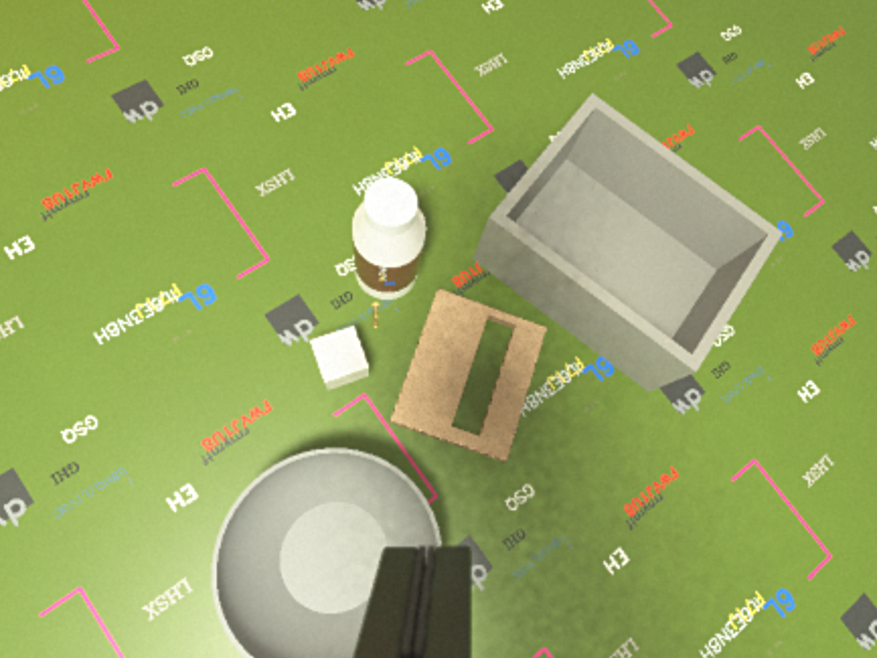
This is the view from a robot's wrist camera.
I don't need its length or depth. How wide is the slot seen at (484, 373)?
21 millimeters
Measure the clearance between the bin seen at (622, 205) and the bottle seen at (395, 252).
42 millimeters
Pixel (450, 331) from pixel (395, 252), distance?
85 millimeters
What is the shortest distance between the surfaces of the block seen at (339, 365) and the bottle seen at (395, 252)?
33 millimeters
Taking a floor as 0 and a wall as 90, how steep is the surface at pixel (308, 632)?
46 deg
